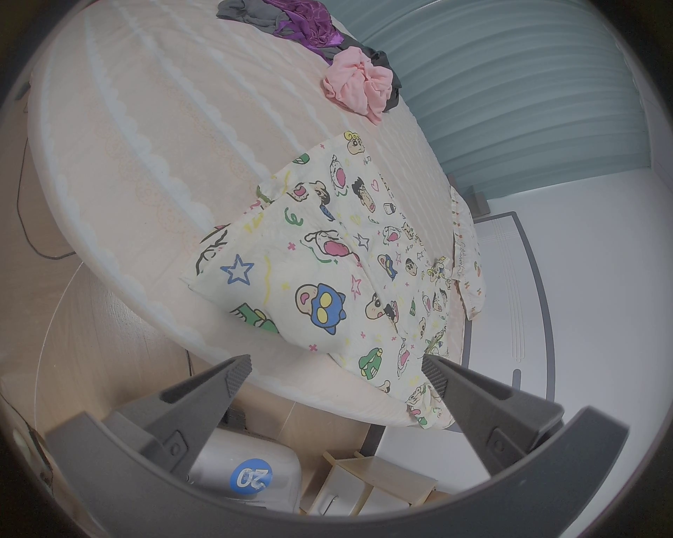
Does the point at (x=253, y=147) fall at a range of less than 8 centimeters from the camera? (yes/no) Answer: no
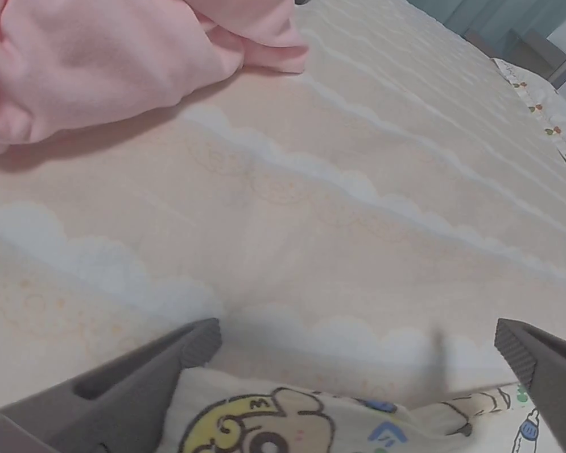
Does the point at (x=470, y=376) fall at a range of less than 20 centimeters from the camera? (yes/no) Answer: yes
